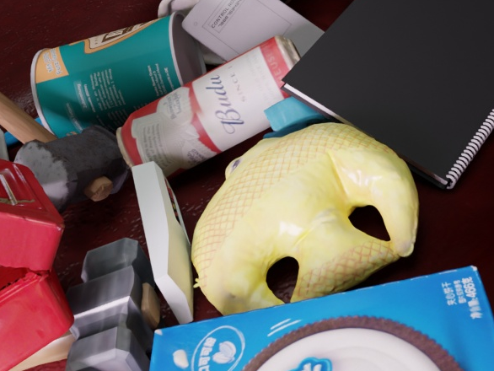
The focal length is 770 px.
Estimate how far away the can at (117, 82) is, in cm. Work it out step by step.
Endpoints: (34, 102), (202, 56)
Real size ≈ 17.0 cm
Size in pixels = √((202 - 34)² + (102 - 56)²) = 174 px
Depth = focal length × real size / size in pixels = 770 × 17.0 / 174 = 75.2 cm
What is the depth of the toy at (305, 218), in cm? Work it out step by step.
Endpoints: (195, 225), (418, 225)
Real size ≈ 15.8 cm
Size in pixels = 418 - 195 = 223 px
Depth = focal length × real size / size in pixels = 770 × 15.8 / 223 = 54.6 cm
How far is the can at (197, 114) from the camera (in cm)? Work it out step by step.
Endpoints: (121, 152), (299, 56)
Real size ≈ 17.3 cm
Size in pixels = √((299 - 121)² + (152 - 56)²) = 202 px
Depth = focal length × real size / size in pixels = 770 × 17.3 / 202 = 65.9 cm
